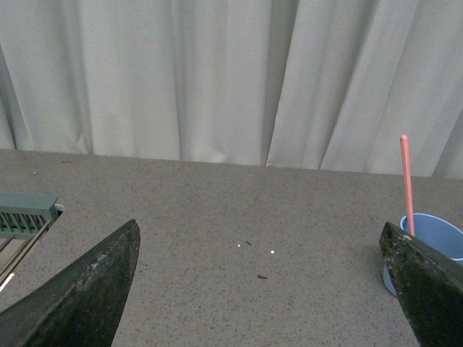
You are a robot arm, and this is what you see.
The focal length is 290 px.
Question: In which lateral direction, left or right, does the pink chopstick sit relative to the gripper?
Answer: right

Question: distance from camera to the pink chopstick? Roughly is fine.
Answer: 31 cm

Question: Could you estimate how far the cup is from the camera? Roughly is fine.
Answer: 38 cm

Question: Which way should I jog the tool to line it up with the cup, left or right?
Answer: right

Question: How much up-down offset separates the cup from the TCP's approach line in the tool frame? Roughly is fine.
Answer: 19 cm down

